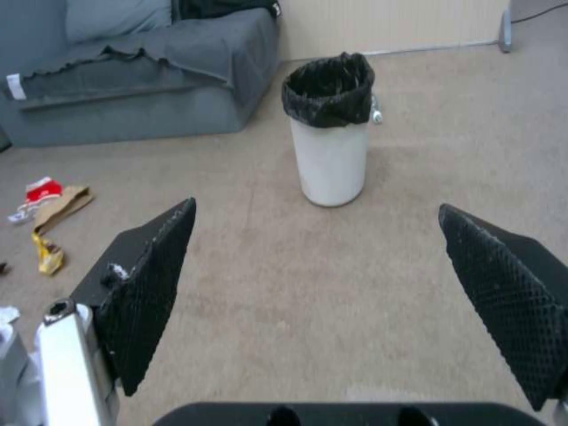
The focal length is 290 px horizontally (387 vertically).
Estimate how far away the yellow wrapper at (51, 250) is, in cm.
88.3
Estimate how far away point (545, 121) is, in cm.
93.5
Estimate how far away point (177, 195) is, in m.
1.020
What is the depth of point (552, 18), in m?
1.501
